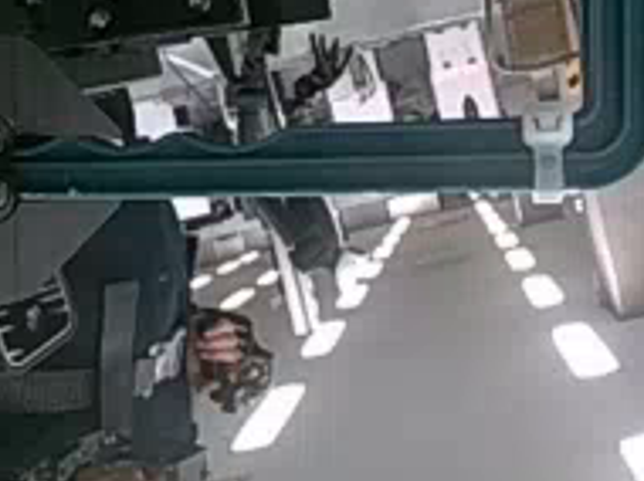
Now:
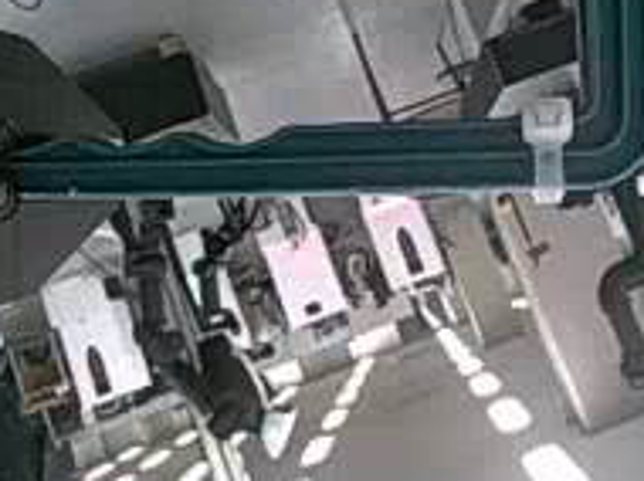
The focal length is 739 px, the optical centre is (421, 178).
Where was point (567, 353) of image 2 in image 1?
[612, 242]
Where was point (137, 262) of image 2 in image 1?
[237, 94]
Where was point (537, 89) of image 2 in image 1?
out of view
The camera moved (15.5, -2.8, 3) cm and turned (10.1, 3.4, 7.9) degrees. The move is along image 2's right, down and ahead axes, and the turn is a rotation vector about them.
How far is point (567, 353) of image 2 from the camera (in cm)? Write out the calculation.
Same point in image 1: (612, 242)
Lens distortion: small
With the camera's turn undone = (612, 242) rotated by (-10.1, -3.4, -7.9) degrees = (587, 350)
Disparity in x = 587 − 567 = 20 px
Pixels from centre = 587 − 421 = 166 px
Depth = (focal length × move right − pixels from centre × move ahead) ÷ disparity = (739 × 15.5 − 166 × 3) ÷ 20 = (11454.5 − 498) ÷ 20 = 10956.5 ÷ 20 = 547.8 cm
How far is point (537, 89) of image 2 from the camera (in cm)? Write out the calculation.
Same point in image 1: out of view, so can't triangulate
Depth ≈ 145.9 cm
